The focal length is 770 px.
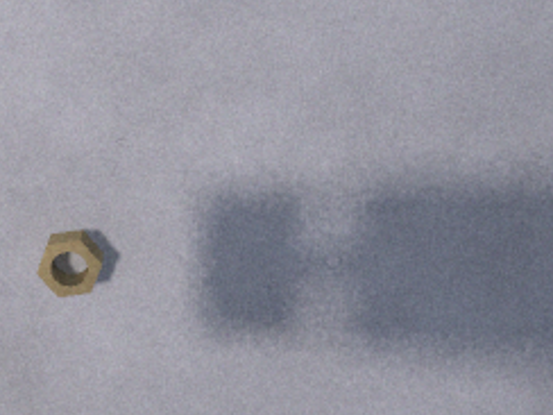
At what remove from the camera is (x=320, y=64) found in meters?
0.247

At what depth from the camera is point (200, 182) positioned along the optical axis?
254mm

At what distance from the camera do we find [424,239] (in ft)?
0.895

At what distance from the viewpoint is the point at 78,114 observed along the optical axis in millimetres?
240

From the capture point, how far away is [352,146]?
0.258 m

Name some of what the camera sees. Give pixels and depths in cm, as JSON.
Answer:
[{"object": "nut", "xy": [64, 280], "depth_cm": 25.2}]
